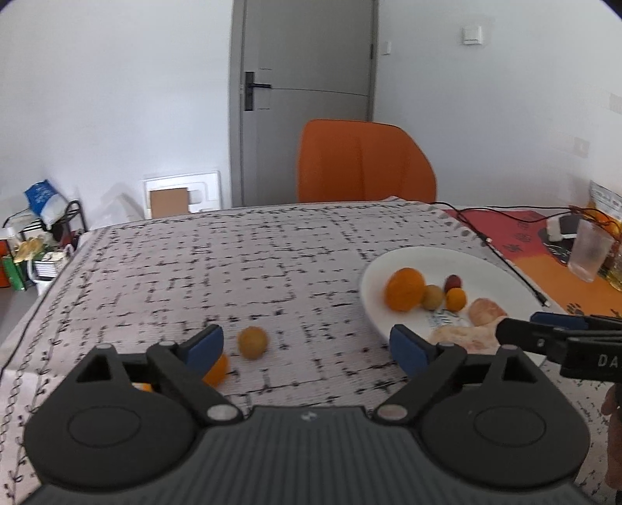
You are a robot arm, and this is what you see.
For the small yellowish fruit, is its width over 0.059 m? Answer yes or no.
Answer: No.
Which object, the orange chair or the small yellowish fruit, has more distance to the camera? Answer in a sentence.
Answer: The orange chair is further.
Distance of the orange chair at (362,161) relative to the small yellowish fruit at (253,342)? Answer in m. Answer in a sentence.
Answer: That's roughly 0.736 m.
